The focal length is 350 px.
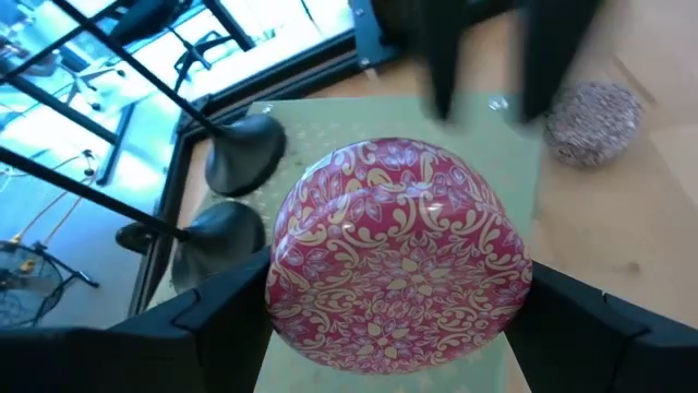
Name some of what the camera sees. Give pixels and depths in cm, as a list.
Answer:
- pale green perforated shelf [328, 126]: 23.8 cm
- round pink-red candle [400, 242]: 7.4 cm

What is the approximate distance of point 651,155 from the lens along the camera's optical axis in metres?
0.271

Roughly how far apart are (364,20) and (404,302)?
46.9 cm

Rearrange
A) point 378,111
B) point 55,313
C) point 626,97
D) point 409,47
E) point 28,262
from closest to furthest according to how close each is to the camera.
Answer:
point 378,111 → point 626,97 → point 409,47 → point 28,262 → point 55,313

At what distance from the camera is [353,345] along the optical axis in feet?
0.298

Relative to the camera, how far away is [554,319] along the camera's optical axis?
0.075 metres

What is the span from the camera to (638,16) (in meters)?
0.328

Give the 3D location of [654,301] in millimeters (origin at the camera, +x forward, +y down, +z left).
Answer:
(230, 67, -199)

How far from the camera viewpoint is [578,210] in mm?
275

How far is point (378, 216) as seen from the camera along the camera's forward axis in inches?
2.83

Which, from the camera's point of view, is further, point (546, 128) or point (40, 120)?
point (40, 120)

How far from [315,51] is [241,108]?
13.9 cm

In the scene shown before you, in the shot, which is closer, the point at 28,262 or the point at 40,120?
the point at 28,262

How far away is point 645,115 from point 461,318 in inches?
12.14

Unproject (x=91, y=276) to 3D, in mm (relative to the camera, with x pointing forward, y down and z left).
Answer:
(1961, 430, 1466)

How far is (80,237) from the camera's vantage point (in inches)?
86.85

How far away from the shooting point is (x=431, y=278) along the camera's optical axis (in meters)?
0.079

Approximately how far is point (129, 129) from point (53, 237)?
0.896m
